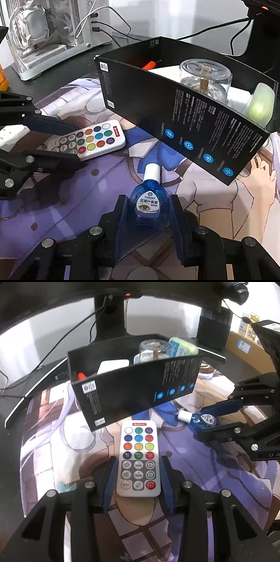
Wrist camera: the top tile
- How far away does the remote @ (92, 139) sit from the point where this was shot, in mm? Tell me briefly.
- About 161 millimetres.
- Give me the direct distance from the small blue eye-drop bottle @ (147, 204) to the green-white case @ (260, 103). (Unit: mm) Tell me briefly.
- About 104 millimetres.
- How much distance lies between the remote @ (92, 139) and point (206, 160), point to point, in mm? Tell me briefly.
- Estimated: 111 millimetres.
